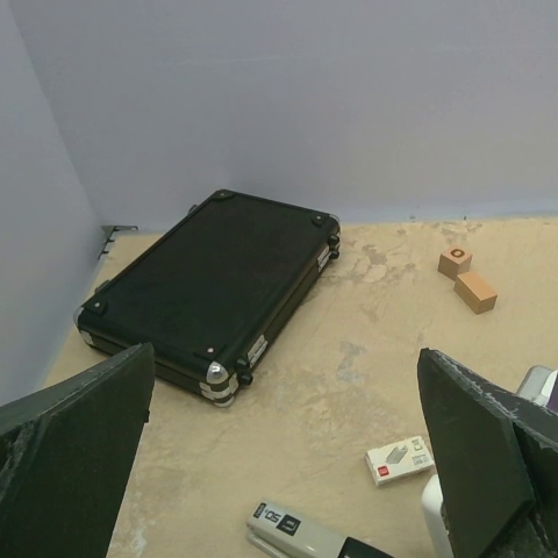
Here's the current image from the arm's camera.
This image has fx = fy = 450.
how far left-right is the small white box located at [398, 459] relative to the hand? 0.087 metres to the right or so.
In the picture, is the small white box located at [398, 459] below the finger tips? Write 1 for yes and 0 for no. 1.
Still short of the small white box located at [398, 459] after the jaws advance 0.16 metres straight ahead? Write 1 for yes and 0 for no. 0
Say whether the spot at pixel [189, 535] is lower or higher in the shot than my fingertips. The spot at pixel [189, 535] is lower in the shot.
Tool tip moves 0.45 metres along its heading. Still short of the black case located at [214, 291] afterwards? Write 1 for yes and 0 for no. 0
